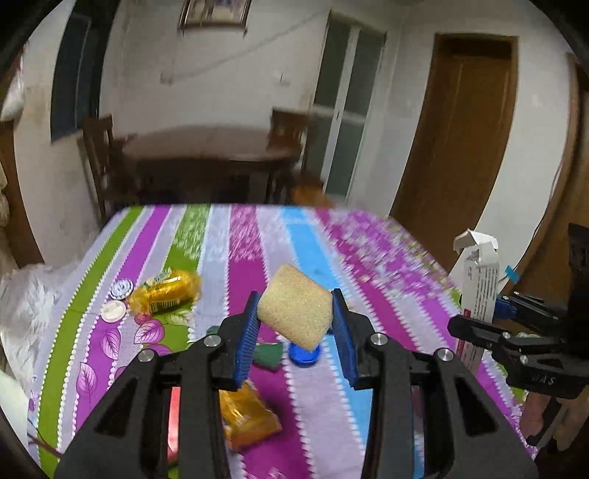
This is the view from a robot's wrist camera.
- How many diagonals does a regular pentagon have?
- A regular pentagon has five diagonals.
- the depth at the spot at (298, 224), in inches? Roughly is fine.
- 19 inches
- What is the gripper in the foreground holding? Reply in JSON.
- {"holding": "a pale tan block"}
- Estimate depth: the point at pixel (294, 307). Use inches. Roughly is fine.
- 4 inches
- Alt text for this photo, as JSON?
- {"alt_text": "A black robot gripper holds a pale block above a colourful striped tablecloth scattered with small items, with another gripper at the right."}
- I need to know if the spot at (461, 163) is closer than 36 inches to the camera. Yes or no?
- No
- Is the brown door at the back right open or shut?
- Shut
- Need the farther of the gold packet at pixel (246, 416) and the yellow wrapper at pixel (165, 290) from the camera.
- The yellow wrapper
